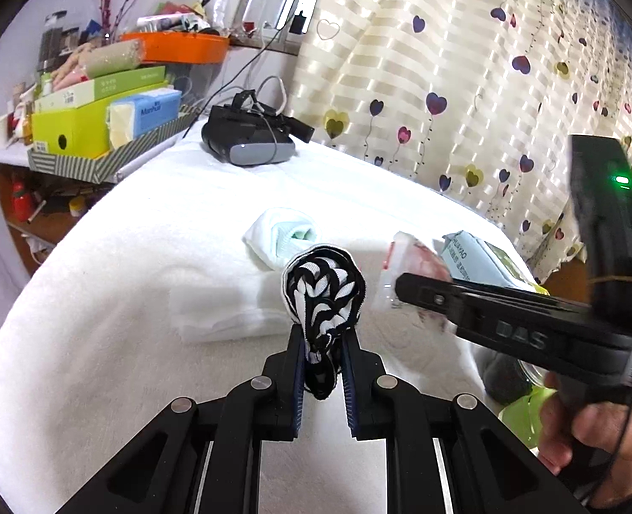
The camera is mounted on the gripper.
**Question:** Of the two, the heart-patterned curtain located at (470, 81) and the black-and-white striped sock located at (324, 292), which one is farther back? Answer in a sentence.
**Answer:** Depth comparison of the heart-patterned curtain located at (470, 81) and the black-and-white striped sock located at (324, 292): the farther is the heart-patterned curtain.

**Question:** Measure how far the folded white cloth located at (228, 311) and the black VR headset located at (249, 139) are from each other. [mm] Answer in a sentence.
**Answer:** A straight line from the folded white cloth located at (228, 311) to the black VR headset located at (249, 139) would be 263 millimeters long.

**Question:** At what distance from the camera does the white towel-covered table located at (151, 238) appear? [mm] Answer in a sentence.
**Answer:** The range from the camera to the white towel-covered table located at (151, 238) is 207 millimeters.

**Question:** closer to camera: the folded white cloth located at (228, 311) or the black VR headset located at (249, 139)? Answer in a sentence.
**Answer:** Out of the folded white cloth located at (228, 311) and the black VR headset located at (249, 139), closest to the camera is the folded white cloth.

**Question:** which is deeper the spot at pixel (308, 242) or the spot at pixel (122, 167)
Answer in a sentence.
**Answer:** In terms of distance to the camera, between the spot at pixel (308, 242) and the spot at pixel (122, 167) the larger belongs to the spot at pixel (122, 167).

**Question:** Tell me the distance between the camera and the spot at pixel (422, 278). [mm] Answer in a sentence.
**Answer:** Along the camera's viewing axis, the spot at pixel (422, 278) is 147 millimeters out.

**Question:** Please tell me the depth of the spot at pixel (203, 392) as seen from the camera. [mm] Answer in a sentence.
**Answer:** In camera coordinates, the spot at pixel (203, 392) has a depth of 134 millimeters.

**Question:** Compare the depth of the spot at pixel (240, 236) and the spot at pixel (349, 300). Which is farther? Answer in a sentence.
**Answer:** Given the spot at pixel (240, 236) and the spot at pixel (349, 300), the farther one from the lens is the spot at pixel (240, 236).

